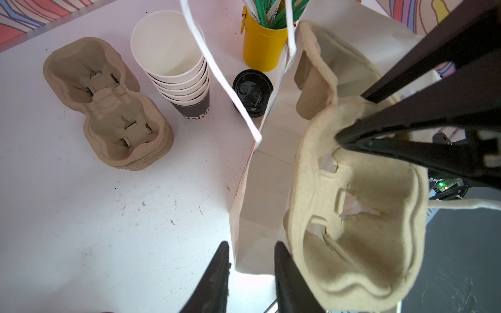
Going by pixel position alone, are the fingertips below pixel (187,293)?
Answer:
No.
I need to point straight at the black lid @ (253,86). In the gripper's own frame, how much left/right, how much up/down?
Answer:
It's 0.5 cm right and 4.0 cm up.
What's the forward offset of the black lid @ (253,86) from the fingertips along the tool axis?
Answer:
33.6 cm along the approach axis.
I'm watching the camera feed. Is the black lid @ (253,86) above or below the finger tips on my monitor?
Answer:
In the photo, the black lid @ (253,86) is above the finger tips.
